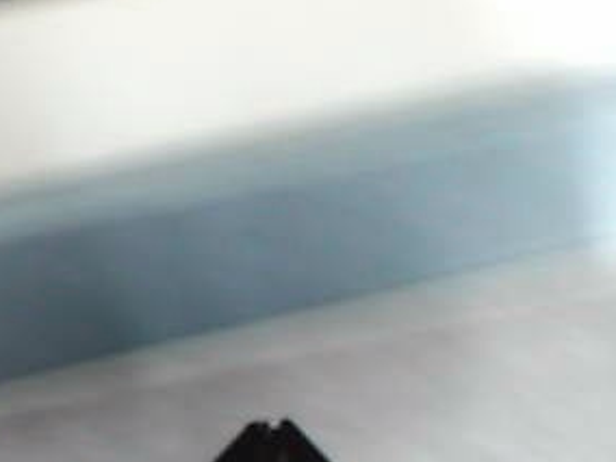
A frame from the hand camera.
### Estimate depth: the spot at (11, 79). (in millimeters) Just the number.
109

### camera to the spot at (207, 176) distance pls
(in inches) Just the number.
4.4

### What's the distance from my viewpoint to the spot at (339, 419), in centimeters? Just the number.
16.7

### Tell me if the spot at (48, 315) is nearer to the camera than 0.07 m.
No.

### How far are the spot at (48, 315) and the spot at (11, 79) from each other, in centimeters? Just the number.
2.7

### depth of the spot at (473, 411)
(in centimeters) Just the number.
16.9

